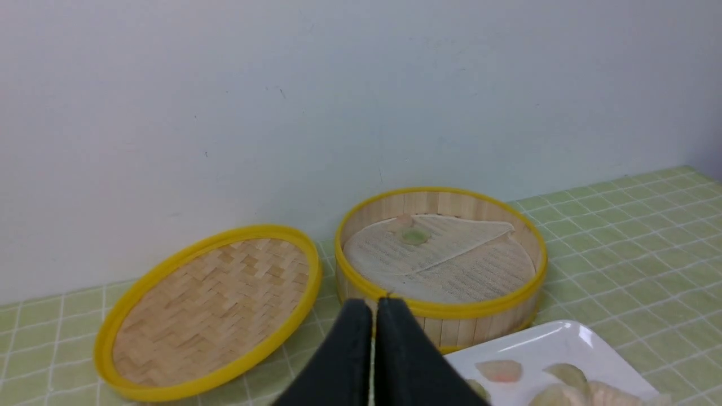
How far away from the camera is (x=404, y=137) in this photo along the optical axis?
710mm

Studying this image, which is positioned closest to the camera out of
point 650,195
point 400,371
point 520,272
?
point 400,371

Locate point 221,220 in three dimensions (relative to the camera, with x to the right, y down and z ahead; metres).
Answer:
(-0.189, 0.015, 0.681)

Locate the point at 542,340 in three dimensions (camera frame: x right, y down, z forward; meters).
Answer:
(0.198, 0.145, 0.564)

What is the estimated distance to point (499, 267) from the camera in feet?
2.12

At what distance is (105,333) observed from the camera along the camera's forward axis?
1.915 feet

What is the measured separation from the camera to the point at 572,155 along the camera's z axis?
849 mm

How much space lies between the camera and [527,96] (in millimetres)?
747

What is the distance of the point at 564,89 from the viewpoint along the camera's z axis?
0.77m

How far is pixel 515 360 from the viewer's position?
550 mm

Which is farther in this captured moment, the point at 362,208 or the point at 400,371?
the point at 362,208

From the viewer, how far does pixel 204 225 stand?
26.64 inches

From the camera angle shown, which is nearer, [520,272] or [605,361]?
[605,361]

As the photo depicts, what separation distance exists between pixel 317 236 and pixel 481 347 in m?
0.30

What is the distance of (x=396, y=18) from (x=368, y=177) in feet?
0.72

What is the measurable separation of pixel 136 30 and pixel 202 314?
12.70 inches

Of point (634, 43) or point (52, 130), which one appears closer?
point (52, 130)

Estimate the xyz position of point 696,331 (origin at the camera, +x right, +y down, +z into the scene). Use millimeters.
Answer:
(395, 145, 604)

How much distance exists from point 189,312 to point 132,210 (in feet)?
0.48

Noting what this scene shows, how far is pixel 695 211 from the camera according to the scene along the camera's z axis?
0.84 metres

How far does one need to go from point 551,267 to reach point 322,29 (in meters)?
0.44

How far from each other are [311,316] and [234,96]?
0.913ft

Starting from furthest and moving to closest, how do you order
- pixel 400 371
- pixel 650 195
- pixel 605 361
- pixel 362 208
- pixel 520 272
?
pixel 650 195 → pixel 362 208 → pixel 520 272 → pixel 605 361 → pixel 400 371
